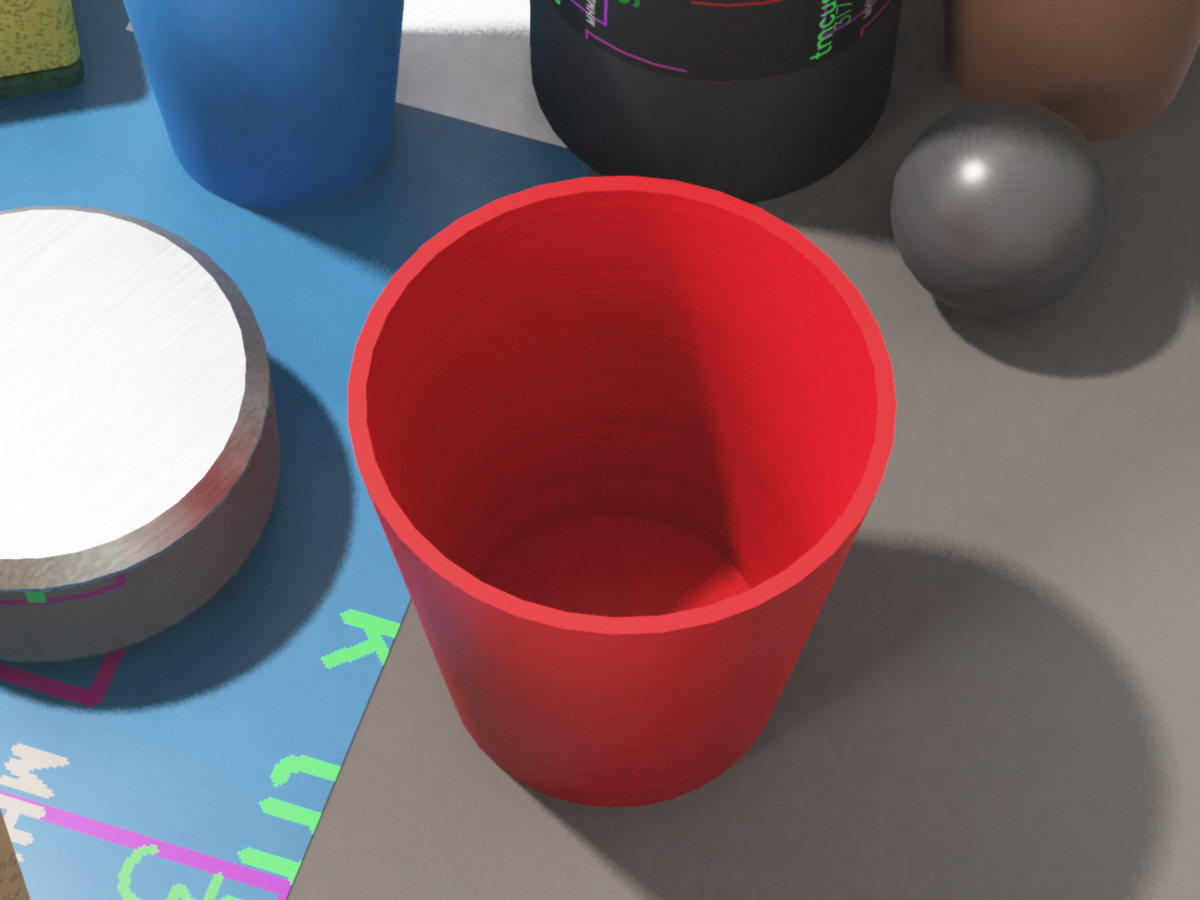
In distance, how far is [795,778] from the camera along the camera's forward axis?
1.919 feet

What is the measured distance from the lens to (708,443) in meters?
0.588

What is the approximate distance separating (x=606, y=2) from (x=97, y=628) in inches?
6.01

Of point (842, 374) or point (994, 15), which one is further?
point (994, 15)

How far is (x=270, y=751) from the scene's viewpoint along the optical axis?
1.924 feet

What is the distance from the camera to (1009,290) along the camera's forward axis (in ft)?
2.017

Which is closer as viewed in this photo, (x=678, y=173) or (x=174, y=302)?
(x=174, y=302)

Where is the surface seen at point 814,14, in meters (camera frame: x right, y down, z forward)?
(0.041, -0.083, 0.609)

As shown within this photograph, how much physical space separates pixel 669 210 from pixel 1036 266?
3.74 inches

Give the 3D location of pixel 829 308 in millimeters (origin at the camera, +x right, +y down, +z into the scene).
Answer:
(39, -24, 540)

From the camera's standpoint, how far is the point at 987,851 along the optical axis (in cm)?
57.7

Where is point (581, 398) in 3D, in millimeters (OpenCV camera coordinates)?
(-3, -9, 585)

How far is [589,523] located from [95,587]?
9.6 centimetres

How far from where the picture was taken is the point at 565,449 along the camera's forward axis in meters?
0.594

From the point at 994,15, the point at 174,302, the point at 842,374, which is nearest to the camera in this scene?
the point at 842,374

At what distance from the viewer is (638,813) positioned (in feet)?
1.906

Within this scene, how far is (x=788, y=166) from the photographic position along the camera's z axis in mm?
648

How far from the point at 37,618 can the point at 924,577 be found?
0.166 meters

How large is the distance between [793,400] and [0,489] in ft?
0.468

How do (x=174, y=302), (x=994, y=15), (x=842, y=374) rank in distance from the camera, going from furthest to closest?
(x=994, y=15) → (x=174, y=302) → (x=842, y=374)

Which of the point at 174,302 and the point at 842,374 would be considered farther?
the point at 174,302

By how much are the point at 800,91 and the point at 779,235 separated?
9.4 cm

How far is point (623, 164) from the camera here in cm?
65.0
